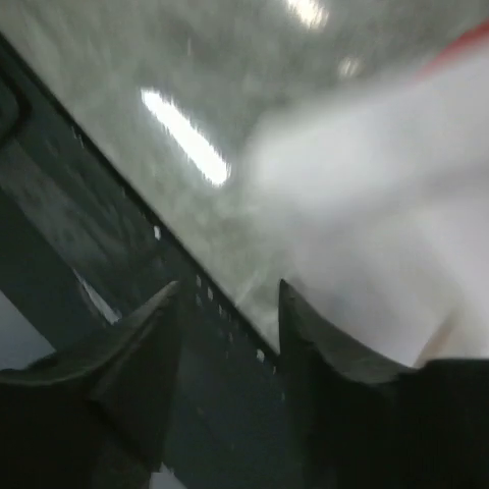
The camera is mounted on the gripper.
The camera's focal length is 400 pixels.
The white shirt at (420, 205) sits 138 mm from the gripper's fingertips.
